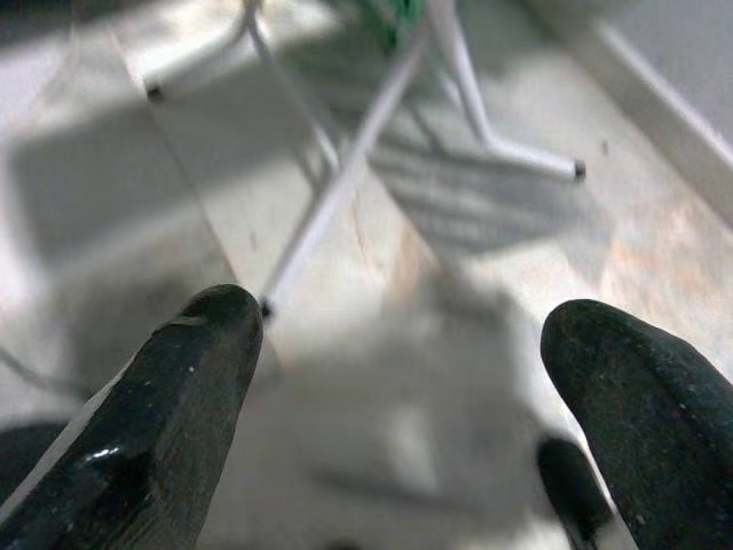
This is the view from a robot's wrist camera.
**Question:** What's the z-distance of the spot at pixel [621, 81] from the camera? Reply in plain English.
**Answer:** From the look of it, the spot at pixel [621, 81] is 86.9 centimeters from the camera.

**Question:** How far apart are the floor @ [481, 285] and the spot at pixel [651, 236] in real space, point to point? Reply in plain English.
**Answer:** A string stretched from the floor @ [481, 285] to the spot at pixel [651, 236] would measure 30.9 centimeters.

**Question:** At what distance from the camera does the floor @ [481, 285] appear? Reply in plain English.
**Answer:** Seen from the camera, the floor @ [481, 285] lies at a depth of 73.2 centimeters.

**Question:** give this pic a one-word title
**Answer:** Gripper

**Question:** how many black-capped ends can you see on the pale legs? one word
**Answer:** Three

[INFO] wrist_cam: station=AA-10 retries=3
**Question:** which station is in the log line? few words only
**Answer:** Station AA-10

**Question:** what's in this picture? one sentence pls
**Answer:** Two dark gripper fingers point over a pale, shadowed tile floor toward some thin whitish furniture legs, with the wall edge at the upper right.

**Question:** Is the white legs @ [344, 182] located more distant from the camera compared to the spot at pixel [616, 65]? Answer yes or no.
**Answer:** No.

